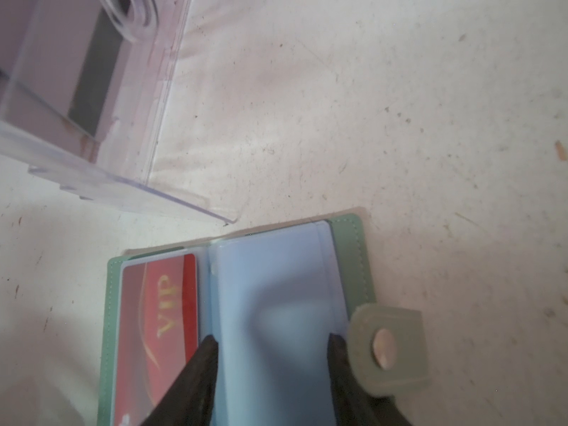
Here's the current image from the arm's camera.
What is the direct line distance between the point at column 3, row 230 and the snap strap at column 387, row 347, in cm? Answer in JSON. -> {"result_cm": 34.3}
Camera-to-point at column 530, row 168 range, in cm? Answer in JSON. -> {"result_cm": 9.6}
Which of the point at column 3, row 230 or the snap strap at column 387, row 347 is the shorter distance from the camera? Answer in JSON. -> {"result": "snap strap at column 387, row 347"}
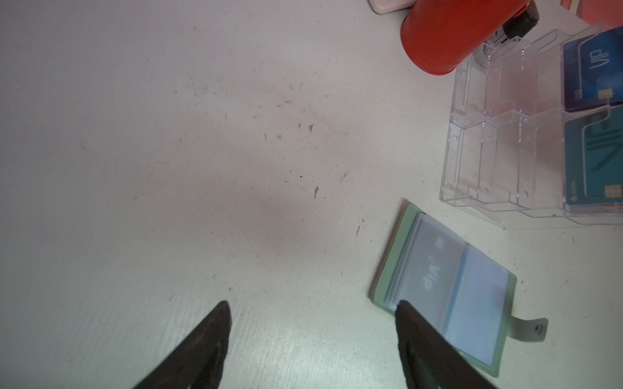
What is the direct line distance between the card holder at column 445, row 282 and the point at column 363, row 131, in cm? Answer in JSON. -> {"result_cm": 17.7}
Camera-to-card holder at column 445, row 282 range, in cm? Answer in JSON. -> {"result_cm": 23.3}
Which of the point at column 478, row 117 or the point at column 363, row 131 is the shorter distance from the camera? Answer in JSON. -> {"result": "point at column 363, row 131"}
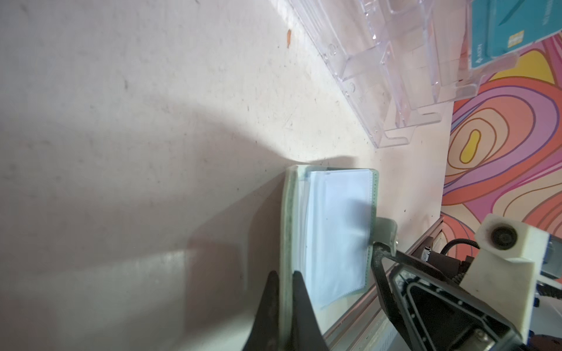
What is the direct line distance between the teal card at column 514, row 27 and the point at column 502, row 296, in cm? Answer in JSON. -> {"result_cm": 20.1}
Camera-to-teal card at column 514, row 27 range, in cm? Answer in JSON. -> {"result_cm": 15.1}
Which of the point at column 219, row 159 or the point at column 339, row 197 is the shorter distance from the camera? Answer in JSON. -> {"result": "point at column 219, row 159"}
